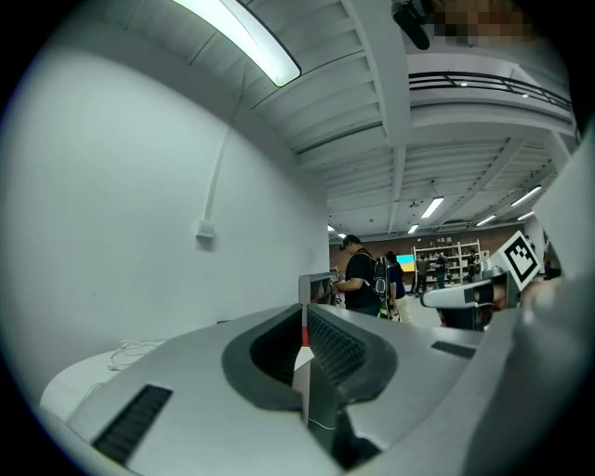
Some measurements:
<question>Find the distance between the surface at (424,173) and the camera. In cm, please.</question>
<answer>Approximately 174.9 cm.</answer>
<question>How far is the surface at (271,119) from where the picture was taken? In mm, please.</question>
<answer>Approximately 1204 mm.</answer>
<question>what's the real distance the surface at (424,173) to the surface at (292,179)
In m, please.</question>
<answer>Approximately 2.203 m.</answer>
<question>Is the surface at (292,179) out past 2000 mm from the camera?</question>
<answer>No.</answer>
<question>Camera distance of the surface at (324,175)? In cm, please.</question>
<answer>Approximately 220.5 cm.</answer>
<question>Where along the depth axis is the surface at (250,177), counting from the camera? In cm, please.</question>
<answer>Approximately 102.9 cm.</answer>
